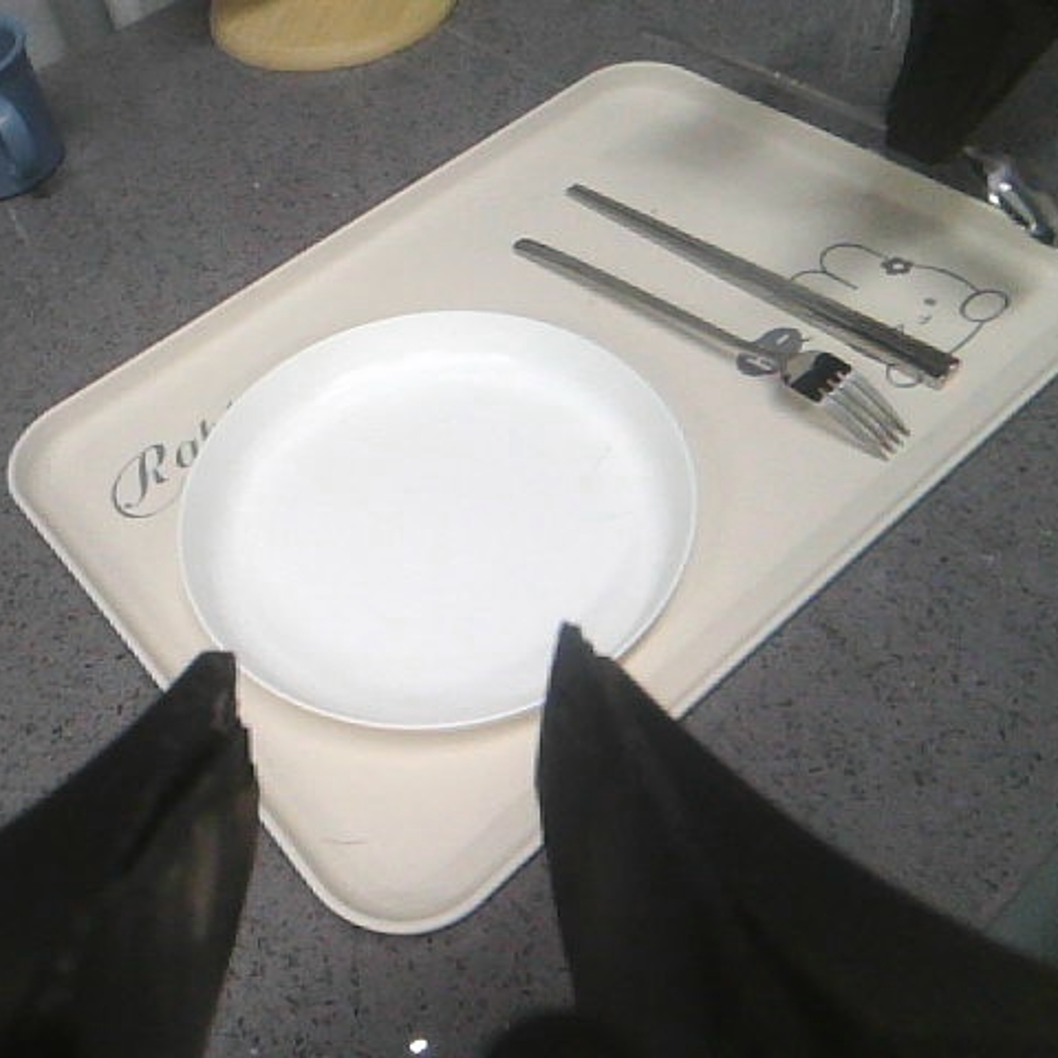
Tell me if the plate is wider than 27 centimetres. No
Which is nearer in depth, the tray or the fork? The tray
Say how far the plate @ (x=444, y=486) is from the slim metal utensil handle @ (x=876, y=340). 18 centimetres
